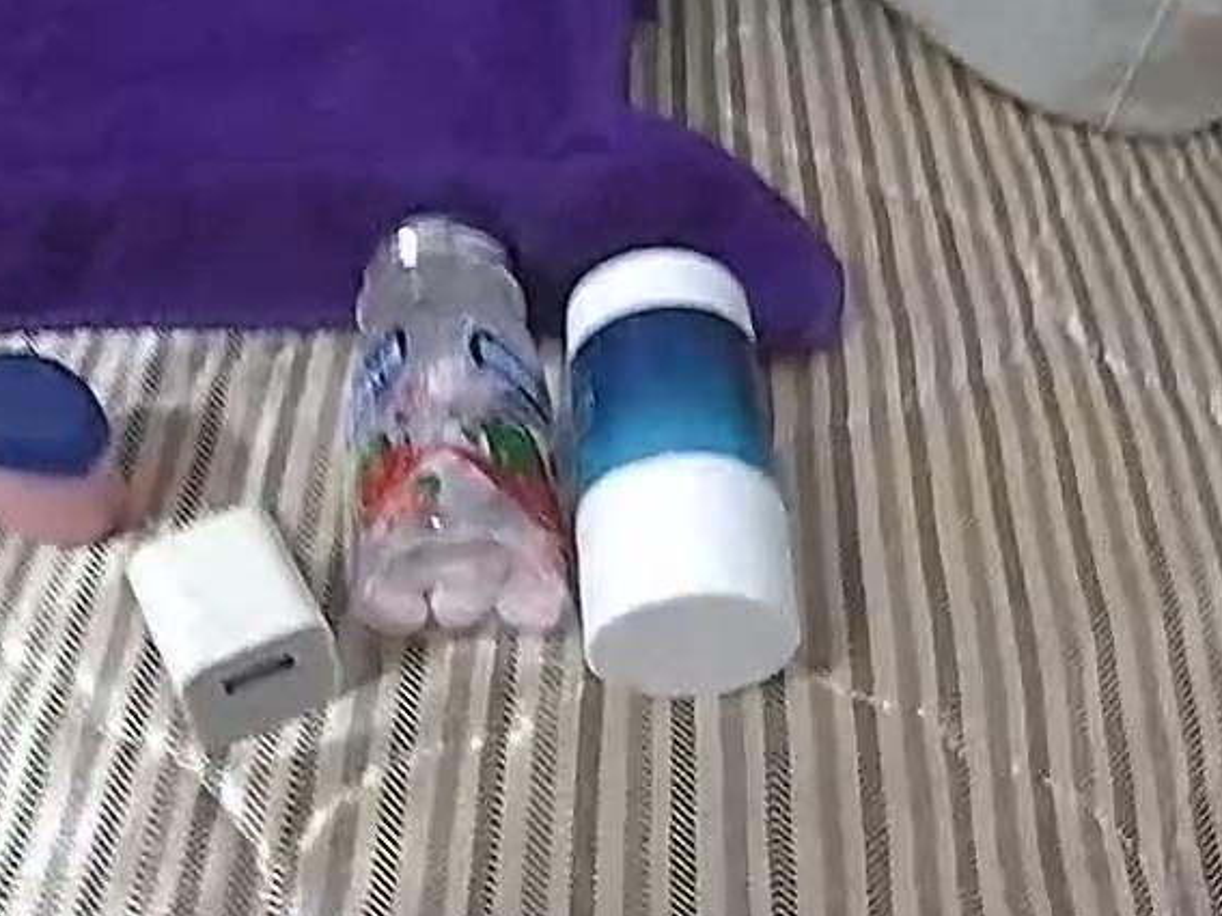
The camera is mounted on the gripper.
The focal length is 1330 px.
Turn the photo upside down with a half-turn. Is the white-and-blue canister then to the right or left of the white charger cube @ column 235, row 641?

left

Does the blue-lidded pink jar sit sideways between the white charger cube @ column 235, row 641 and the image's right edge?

no

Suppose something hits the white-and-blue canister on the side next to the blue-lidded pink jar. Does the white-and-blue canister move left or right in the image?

right

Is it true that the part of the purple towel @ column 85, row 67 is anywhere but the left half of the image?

no

